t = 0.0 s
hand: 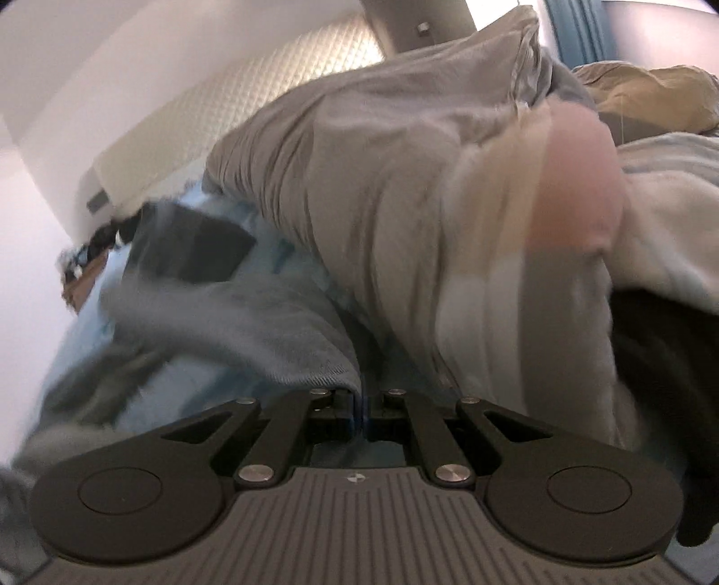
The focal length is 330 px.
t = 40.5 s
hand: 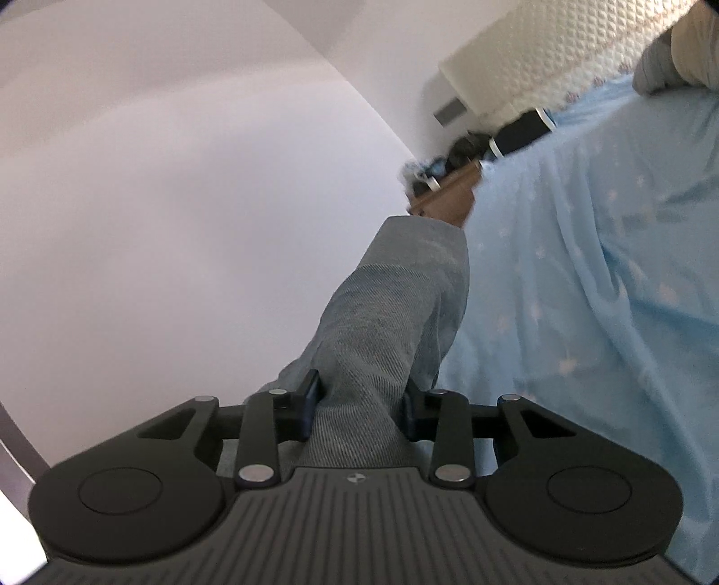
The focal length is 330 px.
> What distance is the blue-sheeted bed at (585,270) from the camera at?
1.0 ft.
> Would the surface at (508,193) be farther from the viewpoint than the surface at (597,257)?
yes
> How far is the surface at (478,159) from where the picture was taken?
Somewhere near 4.2 ft.
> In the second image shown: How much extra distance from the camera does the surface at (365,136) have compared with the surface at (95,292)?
About 2.9 ft.
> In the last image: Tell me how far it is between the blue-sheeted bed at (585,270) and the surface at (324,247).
About 3.0 ft, straight-line.
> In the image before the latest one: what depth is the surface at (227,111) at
It's roughly 4.8 ft from the lens.
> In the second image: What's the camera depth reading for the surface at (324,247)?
It's roughly 3.8 ft from the lens.
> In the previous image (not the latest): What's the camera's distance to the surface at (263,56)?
About 4.5 ft from the camera.
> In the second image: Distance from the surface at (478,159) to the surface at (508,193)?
About 2.1 ft apart.
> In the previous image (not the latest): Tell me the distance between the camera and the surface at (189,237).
Depth: 1.5 ft.
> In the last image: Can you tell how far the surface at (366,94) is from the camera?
Maybe 5.4 ft.
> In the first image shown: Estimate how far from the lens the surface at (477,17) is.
Approximately 4.0 ft.
